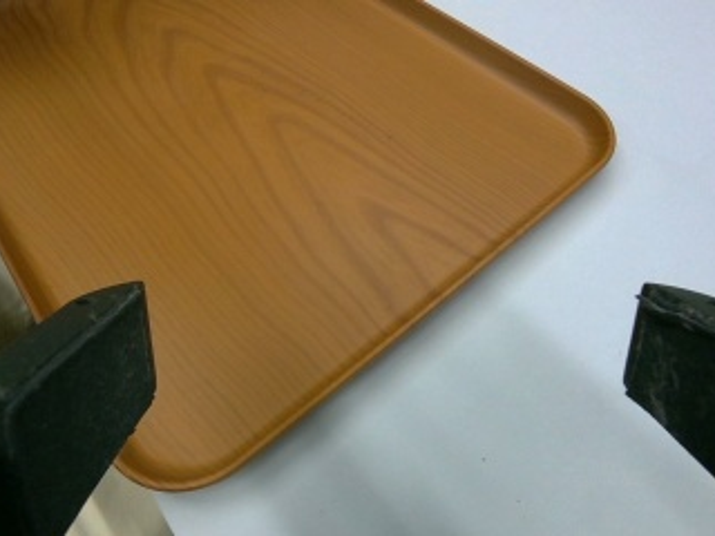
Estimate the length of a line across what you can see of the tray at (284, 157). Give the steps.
Physical size ≈ 27.0 cm
Edge pixels: (13, 275), (466, 27)
Size in pixels = sqrt((466 - 13)^2 + (275 - 27)^2) = 516 px
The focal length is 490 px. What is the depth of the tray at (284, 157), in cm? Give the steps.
Depth = focal length * physical size / size in pixels = 490 * 27.0 / 516 = 25.6 cm
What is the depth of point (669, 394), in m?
0.08
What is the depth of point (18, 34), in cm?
32.3
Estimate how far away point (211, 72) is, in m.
0.29
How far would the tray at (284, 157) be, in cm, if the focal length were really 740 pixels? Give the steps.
Depth = focal length * physical size / size in pixels = 740 * 27.0 / 516 = 38.7 cm
